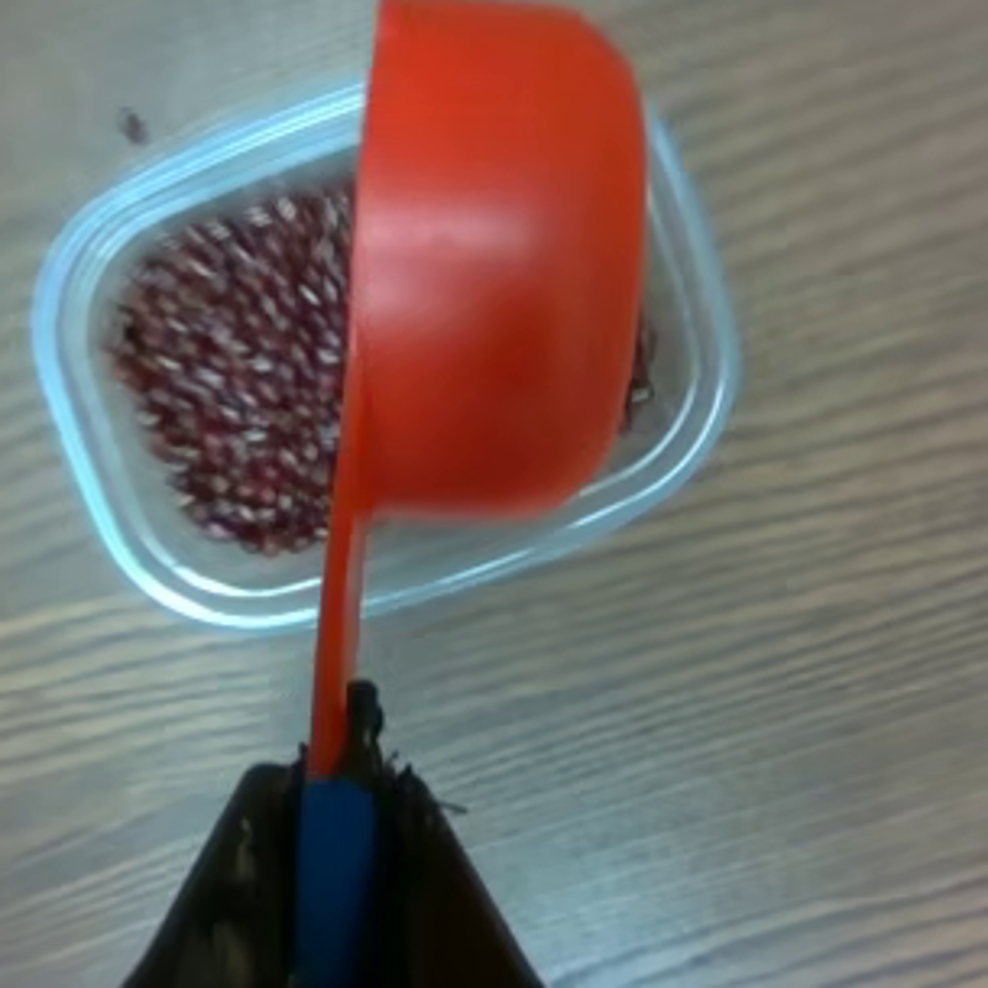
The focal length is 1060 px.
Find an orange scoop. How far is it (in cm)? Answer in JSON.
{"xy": [497, 244], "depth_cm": 9.7}
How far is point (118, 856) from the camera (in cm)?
34.0
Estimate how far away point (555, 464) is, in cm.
10.6
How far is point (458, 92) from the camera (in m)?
0.100
